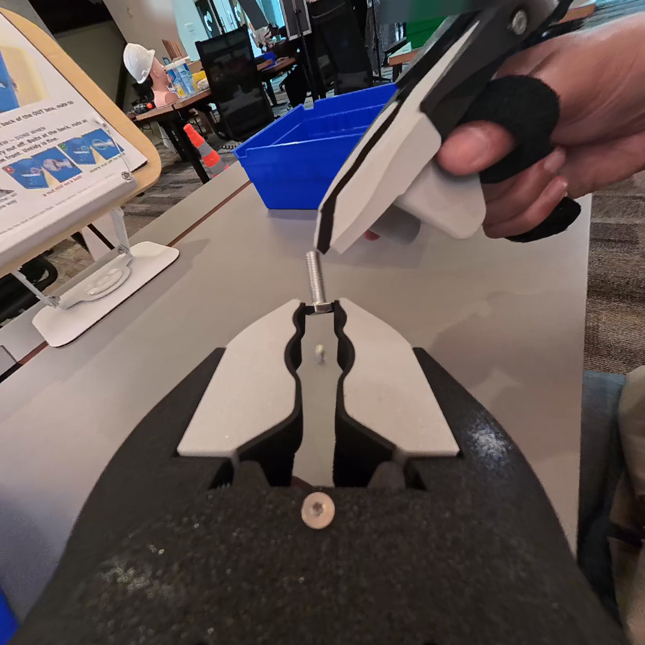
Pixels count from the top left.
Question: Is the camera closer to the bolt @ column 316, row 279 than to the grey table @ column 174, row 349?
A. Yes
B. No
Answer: A.

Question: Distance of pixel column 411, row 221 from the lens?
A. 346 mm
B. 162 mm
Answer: B.

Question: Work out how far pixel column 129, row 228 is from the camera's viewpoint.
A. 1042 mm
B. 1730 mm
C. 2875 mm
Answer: C.

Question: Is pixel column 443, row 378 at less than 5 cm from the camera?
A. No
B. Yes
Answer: A.

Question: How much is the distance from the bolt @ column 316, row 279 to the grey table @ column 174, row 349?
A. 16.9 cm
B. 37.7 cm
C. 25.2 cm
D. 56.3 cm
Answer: C.

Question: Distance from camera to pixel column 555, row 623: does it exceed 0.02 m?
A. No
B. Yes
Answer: B.

